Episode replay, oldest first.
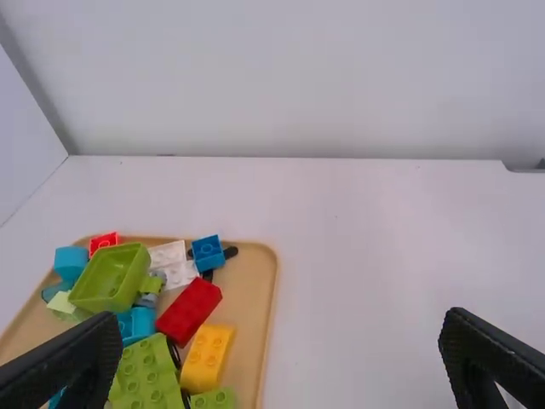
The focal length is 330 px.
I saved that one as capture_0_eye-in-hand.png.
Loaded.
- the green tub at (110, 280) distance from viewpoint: 13.9 inches
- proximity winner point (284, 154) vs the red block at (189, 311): the red block at (189, 311)
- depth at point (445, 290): 13.7 inches
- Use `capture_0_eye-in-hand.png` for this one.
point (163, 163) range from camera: 22.1 inches
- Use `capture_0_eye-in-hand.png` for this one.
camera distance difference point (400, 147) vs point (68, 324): 7.4 inches
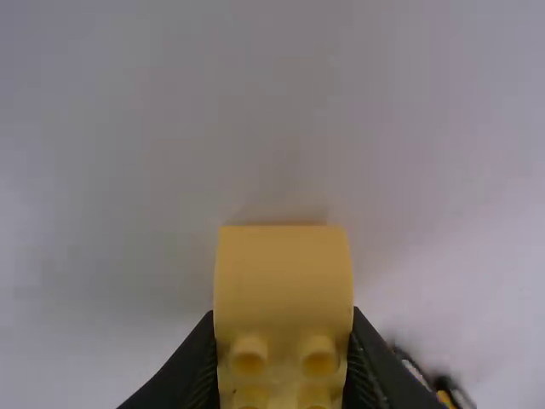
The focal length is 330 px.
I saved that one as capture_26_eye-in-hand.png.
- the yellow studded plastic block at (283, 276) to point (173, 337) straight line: 2.1 inches
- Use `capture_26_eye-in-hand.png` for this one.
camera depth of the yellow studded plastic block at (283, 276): 3.0 inches
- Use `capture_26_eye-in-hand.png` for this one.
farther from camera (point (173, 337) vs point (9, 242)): point (173, 337)
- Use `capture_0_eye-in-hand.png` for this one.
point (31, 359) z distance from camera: 2.5 inches
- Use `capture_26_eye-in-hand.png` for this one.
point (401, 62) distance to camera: 2.9 inches
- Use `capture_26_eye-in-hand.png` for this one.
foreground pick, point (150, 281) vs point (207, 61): point (207, 61)
